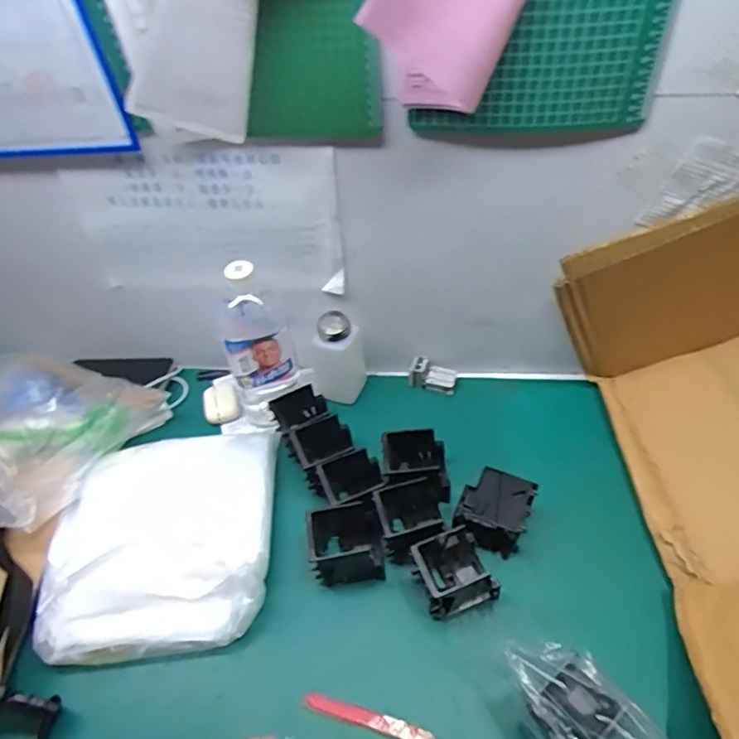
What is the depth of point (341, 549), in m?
0.577
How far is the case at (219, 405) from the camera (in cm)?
77.3
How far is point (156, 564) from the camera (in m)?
0.589
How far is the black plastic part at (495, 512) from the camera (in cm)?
62.2
